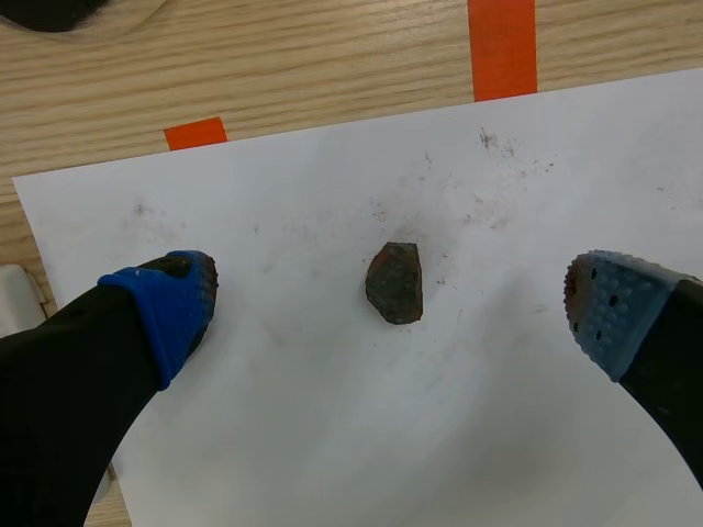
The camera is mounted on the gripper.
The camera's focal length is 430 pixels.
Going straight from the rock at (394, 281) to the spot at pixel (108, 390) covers 3.4 inches.
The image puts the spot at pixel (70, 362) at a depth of 2.7 inches.
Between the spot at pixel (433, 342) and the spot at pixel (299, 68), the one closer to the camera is the spot at pixel (299, 68).
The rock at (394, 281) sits 5.5 inches from the camera.
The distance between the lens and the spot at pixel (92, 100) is 5.6 inches.
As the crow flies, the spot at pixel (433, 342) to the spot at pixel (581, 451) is 3.1 inches.
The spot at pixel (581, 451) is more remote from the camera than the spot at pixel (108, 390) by 3.9 inches.
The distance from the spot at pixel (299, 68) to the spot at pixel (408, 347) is 4.1 inches.
